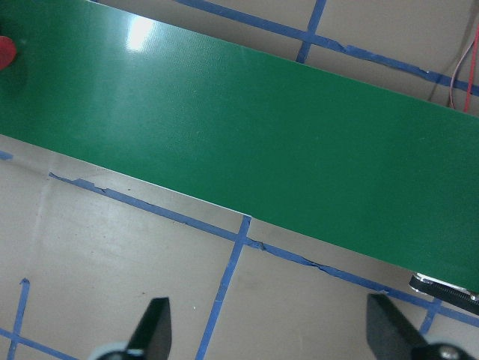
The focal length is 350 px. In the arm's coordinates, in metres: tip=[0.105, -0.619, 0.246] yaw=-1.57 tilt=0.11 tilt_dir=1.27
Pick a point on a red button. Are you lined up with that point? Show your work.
Red button: pixel (7, 45)
Where the gripper would land: (273, 225)
Error right in the image ≈ -0.251 m
Error up in the image ≈ 0.179 m
Image right, in the arm's axes = (cos(yaw), sin(yaw)) = (cos(-1.57), sin(-1.57)) = (0.001, -1.000)
Image up, in the arm's axes = (-sin(yaw), cos(yaw)) = (1.000, 0.001)
Move = error right · image right + error up · image up = -0.251 · (0.001, -1.000) + 0.179 · (1.000, 0.001) = (0.179, 0.251) m
Target = tip + move = (0.105, -0.619) + (0.179, 0.251) = (0.284, -0.368) m
Length of the move = √(0.179² + 0.251²) = 0.308 m
Lined up (within 0.02 m)? 0.308 ≥ 0.02, so no
